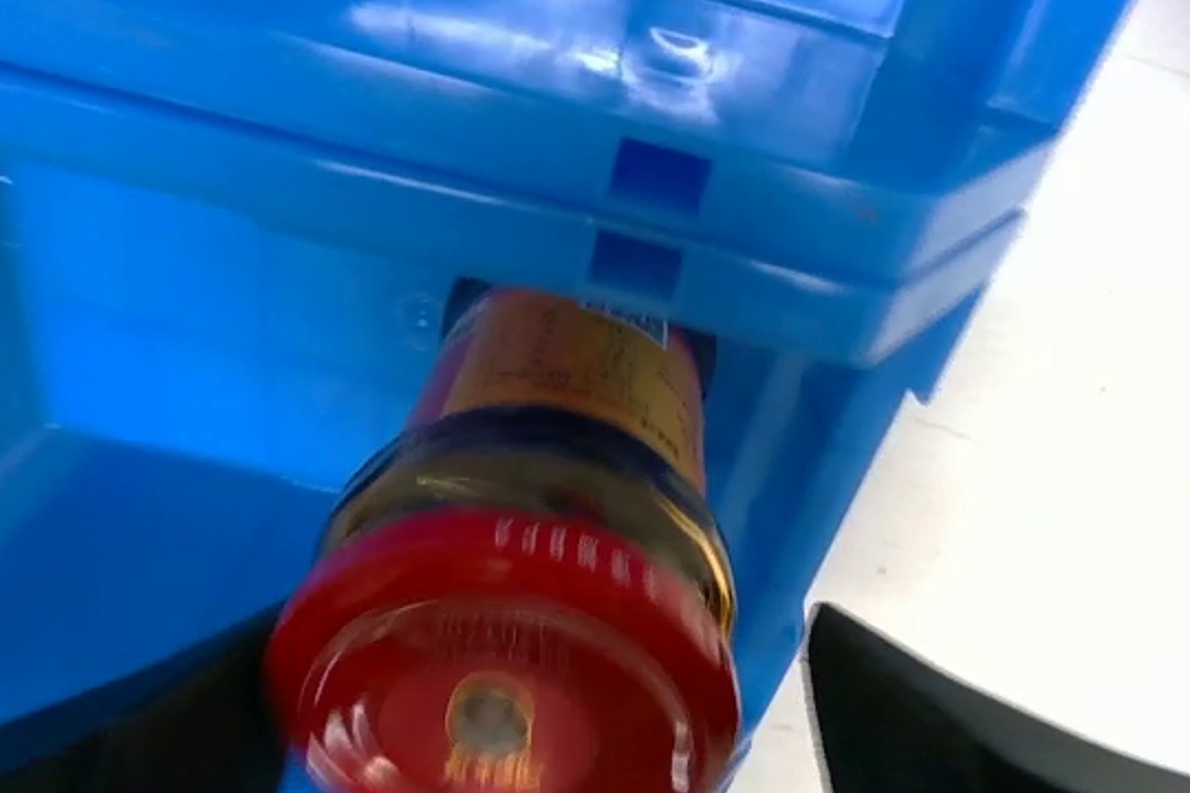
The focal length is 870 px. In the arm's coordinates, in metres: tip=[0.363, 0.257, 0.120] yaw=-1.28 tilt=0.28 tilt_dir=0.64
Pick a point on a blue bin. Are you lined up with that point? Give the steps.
Blue bin: pixel (67, 120)
Going straight down, the gripper lands at: (556, 620)
Offset right in the image: about -0.056 m
Offset up in the image: about 0.079 m
Image right, in the arm's axes = (cos(yaw), sin(yaw)) = (cos(-1.28), sin(-1.28)) = (0.287, -0.958)
Image up, in the arm's axes = (-sin(yaw), cos(yaw)) = (0.958, 0.287)
Move = offset right * image right + offset up * image up = -0.056 * (0.287, -0.958) + 0.079 * (0.958, 0.287) = (0.060, 0.076) m
Goal = tip + move = (0.363, 0.257) + (0.060, 0.076) = (0.423, 0.333) m
Length of the move = sqrt(0.060^2 + 0.076^2) = 0.097 m
Lined up (within 0.02 m)? 0.097 >= 0.02, so no
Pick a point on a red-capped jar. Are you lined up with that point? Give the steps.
Red-capped jar: pixel (501, 670)
Going straight down, the gripper lands at: (556, 620)
Offset right in the image: about -0.003 m
Offset up in the image: about 0.020 m (as if seen from straight overhead; perspective puts the point's pixel below the landing spot)
Image right, in the arm's axes = (cos(yaw), sin(yaw)) = (cos(-1.28), sin(-1.28)) = (0.287, -0.958)
Image up, in the arm's axes = (-sin(yaw), cos(yaw)) = (0.958, 0.287)
Move = offset right * image right + offset up * image up = -0.003 * (0.287, -0.958) + 0.020 * (0.958, 0.287) = (0.018, 0.009) m
Goal = tip + move = (0.363, 0.257) + (0.018, 0.009) = (0.381, 0.266) m
Length of the move = sqrt(0.018^2 + 0.009^2) = 0.02012 m
Lined up (within 0.02 m)? 0.02012 >= 0.02, so no
